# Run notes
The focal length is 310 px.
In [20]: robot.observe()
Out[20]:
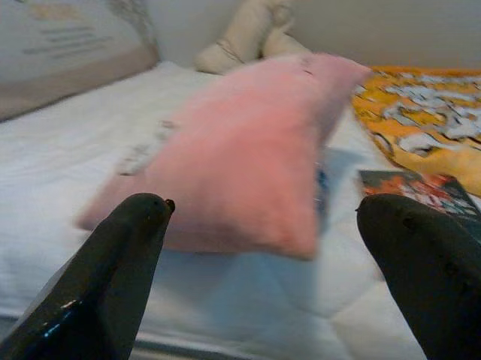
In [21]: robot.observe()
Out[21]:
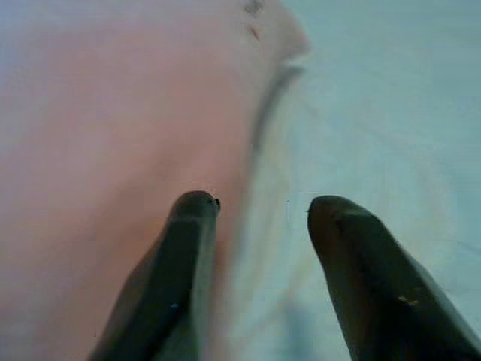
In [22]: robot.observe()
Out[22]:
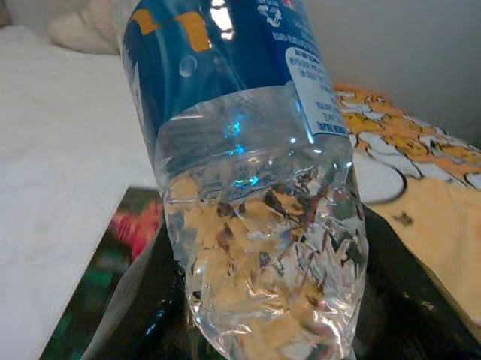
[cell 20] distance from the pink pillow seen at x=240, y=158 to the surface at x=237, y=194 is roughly three centimetres
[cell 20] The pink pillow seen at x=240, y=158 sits twenty-four centimetres from the camera.
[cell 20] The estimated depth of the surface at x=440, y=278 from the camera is seven centimetres.
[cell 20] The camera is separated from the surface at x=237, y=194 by twenty-three centimetres.
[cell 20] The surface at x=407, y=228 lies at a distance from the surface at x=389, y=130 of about sixty-two centimetres.
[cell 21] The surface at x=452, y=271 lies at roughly nineteen centimetres from the camera.
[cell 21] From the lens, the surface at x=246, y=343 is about sixteen centimetres away.
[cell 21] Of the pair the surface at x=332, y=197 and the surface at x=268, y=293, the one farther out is the surface at x=268, y=293.
